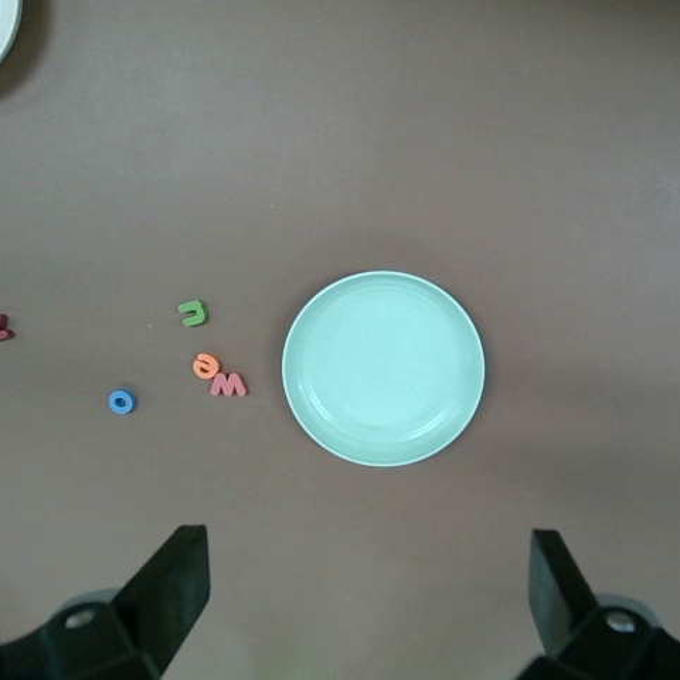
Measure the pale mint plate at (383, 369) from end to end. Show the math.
Real size ≈ 19.8 cm
Edges: (282, 368), (483, 368)
Apparent size = 483 − 282 = 201 px
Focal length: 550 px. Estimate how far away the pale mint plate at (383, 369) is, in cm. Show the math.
Distance from the camera = focal length × real size ÷ apparent size = 550 × 19.8 ÷ 201 = 54.2 cm
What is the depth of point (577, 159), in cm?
52.4
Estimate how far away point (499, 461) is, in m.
0.586
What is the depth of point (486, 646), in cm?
63.3
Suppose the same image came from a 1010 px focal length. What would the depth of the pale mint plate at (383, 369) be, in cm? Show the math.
Distance from the camera = focal length × real size ÷ apparent size = 1010 × 19.8 ÷ 201 = 99.5 cm
